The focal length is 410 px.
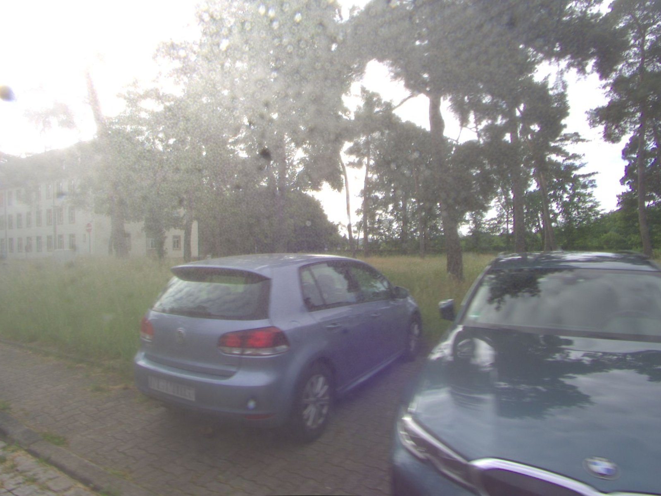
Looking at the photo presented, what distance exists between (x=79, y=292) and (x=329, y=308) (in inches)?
173

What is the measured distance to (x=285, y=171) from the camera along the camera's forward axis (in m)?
22.5

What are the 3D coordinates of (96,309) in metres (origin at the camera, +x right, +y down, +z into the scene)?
(-3.25, 0.82, 5.48)

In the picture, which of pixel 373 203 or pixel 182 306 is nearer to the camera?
pixel 182 306

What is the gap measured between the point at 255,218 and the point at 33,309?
1592cm

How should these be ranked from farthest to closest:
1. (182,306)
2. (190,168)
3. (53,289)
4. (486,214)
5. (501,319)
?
1. (190,168)
2. (486,214)
3. (53,289)
4. (501,319)
5. (182,306)

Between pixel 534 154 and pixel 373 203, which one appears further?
pixel 373 203

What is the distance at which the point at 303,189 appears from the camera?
75.8ft

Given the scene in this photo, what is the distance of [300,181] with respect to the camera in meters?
24.8

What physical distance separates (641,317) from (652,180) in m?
53.1

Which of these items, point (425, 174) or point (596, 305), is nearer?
point (596, 305)

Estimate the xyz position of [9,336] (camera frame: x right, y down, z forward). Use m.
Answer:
(-5.24, 1.39, 6.36)

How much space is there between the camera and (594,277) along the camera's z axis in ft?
10.2

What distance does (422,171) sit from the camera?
4817 centimetres

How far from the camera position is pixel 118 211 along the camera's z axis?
19.9 metres

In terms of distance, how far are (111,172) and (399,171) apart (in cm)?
3764

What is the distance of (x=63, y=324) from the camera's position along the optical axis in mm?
5798

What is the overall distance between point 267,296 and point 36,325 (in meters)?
5.01

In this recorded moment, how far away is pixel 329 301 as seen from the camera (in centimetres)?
390

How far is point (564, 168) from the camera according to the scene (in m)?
48.2

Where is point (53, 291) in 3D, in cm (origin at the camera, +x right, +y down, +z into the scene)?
(-491, 73, 696)

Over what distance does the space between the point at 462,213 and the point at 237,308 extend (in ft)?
19.1

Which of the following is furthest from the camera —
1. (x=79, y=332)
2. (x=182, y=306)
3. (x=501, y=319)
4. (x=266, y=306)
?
(x=79, y=332)
